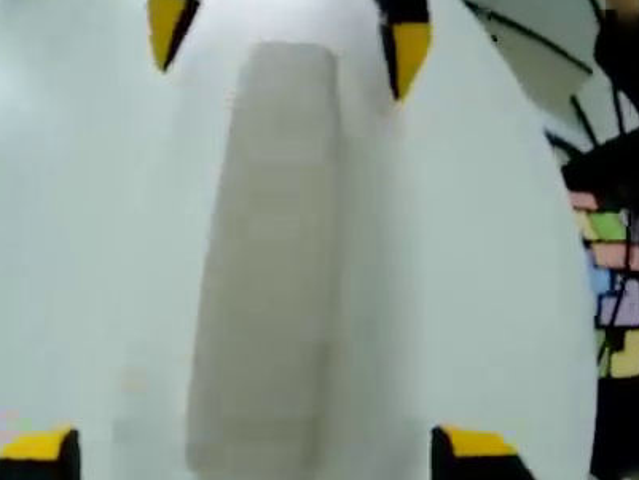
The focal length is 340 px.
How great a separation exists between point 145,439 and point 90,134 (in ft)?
0.628

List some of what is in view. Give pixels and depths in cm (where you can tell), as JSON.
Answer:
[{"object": "cutlery case", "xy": [268, 267]}, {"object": "white table", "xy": [26, 227], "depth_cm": 14.8}]

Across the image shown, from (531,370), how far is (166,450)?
20.7cm

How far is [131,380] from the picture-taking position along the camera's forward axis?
0.427 feet

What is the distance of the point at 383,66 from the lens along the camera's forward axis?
22.8cm

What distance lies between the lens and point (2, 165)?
0.526ft

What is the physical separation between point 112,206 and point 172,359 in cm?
9.3

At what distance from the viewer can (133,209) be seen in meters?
0.161

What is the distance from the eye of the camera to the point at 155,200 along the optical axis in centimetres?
16.5

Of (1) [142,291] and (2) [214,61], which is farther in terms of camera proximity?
(2) [214,61]

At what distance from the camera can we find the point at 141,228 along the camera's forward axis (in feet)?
0.518

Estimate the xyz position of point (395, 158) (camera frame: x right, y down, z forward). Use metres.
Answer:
(0.047, -0.049, 0.194)

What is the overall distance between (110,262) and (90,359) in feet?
0.174

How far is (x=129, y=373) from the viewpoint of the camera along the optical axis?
0.131 m

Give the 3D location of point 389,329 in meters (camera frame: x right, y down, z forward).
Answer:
(0.035, 0.042, 0.157)

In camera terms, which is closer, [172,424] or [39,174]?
[172,424]

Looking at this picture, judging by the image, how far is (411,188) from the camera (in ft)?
0.618

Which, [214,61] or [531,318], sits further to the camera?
[214,61]
